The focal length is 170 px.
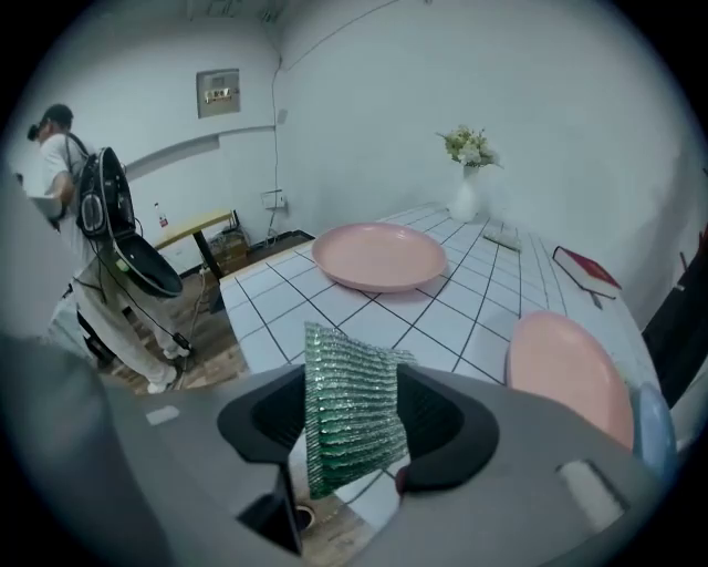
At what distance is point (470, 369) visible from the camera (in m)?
0.145

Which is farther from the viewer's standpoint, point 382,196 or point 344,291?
point 382,196

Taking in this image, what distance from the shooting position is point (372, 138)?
0.880m

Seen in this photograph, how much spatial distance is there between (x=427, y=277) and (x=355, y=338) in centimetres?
14.7

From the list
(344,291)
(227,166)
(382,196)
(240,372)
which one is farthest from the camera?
(227,166)

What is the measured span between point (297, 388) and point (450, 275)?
0.956ft

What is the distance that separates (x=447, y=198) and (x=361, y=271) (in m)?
0.824

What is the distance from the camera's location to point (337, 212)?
147.6cm

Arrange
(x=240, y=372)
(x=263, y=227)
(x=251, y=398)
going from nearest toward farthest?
(x=251, y=398), (x=240, y=372), (x=263, y=227)

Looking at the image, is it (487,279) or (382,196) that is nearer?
(487,279)

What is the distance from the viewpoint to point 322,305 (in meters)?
0.221

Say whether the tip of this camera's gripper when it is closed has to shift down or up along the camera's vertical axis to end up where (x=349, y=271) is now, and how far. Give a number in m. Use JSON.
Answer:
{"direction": "up", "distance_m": 0.075}

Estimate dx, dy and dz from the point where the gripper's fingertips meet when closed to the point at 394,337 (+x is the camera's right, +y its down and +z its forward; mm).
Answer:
(53, 6, 75)

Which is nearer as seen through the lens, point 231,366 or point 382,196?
point 231,366

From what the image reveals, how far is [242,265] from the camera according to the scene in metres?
1.703

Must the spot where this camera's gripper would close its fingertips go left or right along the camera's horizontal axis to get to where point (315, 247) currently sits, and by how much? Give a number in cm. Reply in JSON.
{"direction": "left", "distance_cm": 6.1}

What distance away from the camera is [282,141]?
148.5 centimetres

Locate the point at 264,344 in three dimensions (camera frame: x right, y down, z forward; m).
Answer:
(-0.101, 0.068, 0.172)

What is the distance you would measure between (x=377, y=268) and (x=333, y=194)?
1380 millimetres

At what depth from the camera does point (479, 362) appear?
149mm

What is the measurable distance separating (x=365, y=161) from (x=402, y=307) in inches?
46.84

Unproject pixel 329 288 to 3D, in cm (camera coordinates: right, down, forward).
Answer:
(-3.6, 0.5, 24.6)

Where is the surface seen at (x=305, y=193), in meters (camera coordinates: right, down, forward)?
(-0.523, -1.007, 1.665)

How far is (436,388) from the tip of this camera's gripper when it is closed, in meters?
0.064

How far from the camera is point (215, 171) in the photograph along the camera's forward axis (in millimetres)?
1276

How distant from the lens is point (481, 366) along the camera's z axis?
0.479 feet

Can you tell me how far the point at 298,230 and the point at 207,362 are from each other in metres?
1.871
